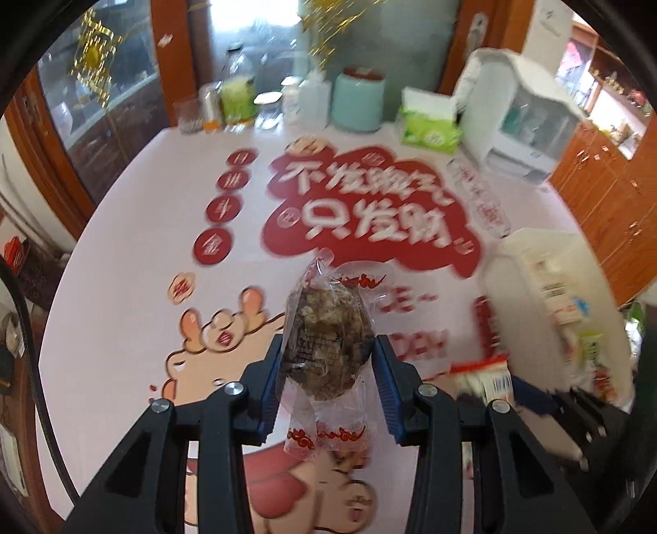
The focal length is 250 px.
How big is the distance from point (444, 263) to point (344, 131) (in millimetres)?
355

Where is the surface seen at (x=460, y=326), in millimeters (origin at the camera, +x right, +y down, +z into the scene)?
(157, 57, 262)

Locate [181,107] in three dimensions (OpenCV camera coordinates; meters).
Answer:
(-0.321, -0.377, 0.393)

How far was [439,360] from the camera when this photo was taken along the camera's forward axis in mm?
240

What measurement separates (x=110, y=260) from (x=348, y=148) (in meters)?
0.452

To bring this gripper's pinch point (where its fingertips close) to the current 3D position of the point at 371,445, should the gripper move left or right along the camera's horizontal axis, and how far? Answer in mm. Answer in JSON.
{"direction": "right", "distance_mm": 41}

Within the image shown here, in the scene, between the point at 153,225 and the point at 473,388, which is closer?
the point at 473,388

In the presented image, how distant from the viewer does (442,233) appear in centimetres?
33.5

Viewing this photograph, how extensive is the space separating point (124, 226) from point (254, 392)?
0.399 metres

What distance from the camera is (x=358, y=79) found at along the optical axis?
1.213 feet

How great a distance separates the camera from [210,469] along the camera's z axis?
4.1 cm

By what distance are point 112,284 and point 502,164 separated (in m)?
0.755

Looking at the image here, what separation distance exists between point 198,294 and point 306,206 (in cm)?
18.4

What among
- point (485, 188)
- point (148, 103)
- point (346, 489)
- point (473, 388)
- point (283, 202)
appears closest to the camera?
point (473, 388)

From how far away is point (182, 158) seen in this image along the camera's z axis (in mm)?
399

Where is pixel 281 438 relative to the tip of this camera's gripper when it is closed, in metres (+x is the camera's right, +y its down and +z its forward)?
(-0.040, 0.110, 0.062)

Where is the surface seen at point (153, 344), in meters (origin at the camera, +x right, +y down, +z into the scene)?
(-0.191, 0.073, 0.223)

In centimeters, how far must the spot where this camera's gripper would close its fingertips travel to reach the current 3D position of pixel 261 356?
12.5

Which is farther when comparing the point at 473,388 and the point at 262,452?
the point at 262,452

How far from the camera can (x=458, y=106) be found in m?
0.425

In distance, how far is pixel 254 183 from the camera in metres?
0.360

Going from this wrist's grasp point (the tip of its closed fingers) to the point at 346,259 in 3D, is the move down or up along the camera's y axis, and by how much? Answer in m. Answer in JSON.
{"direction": "up", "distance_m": 0.057}

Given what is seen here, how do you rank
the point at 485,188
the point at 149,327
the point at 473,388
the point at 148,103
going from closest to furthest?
the point at 473,388 → the point at 149,327 → the point at 485,188 → the point at 148,103

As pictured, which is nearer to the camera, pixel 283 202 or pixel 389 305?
pixel 389 305

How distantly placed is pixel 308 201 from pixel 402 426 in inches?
12.71

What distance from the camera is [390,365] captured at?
8.8 centimetres

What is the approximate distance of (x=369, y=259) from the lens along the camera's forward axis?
0.300 meters
